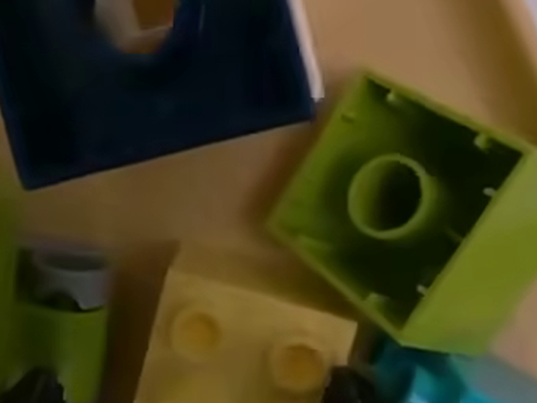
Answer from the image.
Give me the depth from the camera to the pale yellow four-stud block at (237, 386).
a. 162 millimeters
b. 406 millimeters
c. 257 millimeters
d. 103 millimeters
d. 103 millimeters

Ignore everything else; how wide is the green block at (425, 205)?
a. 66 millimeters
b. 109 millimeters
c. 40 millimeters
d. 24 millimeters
c. 40 millimeters

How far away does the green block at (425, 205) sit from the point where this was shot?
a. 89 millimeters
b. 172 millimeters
a. 89 millimeters

